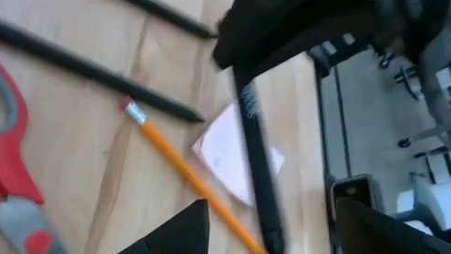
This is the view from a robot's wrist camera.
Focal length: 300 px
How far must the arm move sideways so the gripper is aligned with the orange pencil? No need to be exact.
0.07 meters to the left

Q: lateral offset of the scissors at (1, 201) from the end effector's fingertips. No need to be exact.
0.11 meters to the left

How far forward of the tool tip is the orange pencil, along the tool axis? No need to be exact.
approximately 0.09 meters

